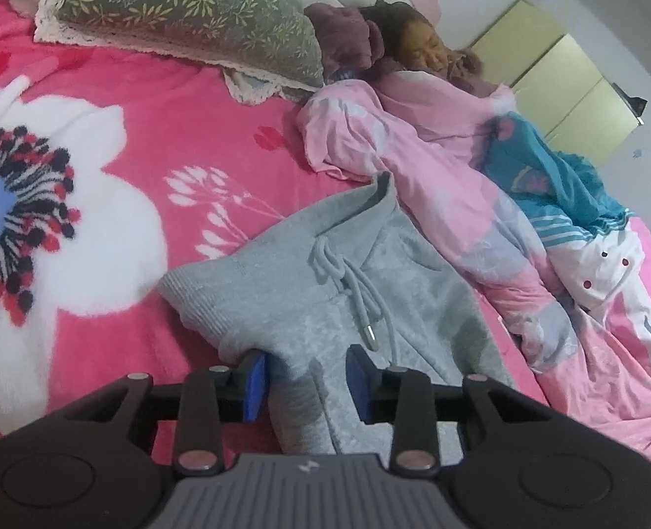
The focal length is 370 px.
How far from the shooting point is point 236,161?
33.9 centimetres

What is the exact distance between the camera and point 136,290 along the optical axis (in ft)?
0.578

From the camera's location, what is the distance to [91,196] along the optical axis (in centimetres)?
18.6

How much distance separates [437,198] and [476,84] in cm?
48.6

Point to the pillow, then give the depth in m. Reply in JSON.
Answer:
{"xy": [175, 1], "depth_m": 0.289}

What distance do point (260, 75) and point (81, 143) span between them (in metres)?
0.368

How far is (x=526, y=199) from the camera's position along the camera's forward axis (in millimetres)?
776

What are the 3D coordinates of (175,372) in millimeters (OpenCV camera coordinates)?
(-71, 52, 161)

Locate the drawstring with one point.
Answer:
(352,289)

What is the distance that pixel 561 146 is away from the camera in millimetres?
1777

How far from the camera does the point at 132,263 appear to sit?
18.4 cm

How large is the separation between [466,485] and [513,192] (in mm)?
863

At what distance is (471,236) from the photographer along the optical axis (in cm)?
60.8

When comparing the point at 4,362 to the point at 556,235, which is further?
the point at 556,235

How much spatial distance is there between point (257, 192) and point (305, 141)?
0.518 feet

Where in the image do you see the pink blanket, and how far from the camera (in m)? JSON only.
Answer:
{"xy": [107, 136], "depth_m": 0.219}

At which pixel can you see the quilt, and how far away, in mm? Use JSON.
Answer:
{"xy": [477, 204], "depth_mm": 639}

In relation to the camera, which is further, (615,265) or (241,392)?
(615,265)

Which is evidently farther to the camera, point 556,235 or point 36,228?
point 556,235

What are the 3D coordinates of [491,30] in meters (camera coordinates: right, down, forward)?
(1.050, -1.446, 1.790)

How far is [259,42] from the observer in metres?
0.424
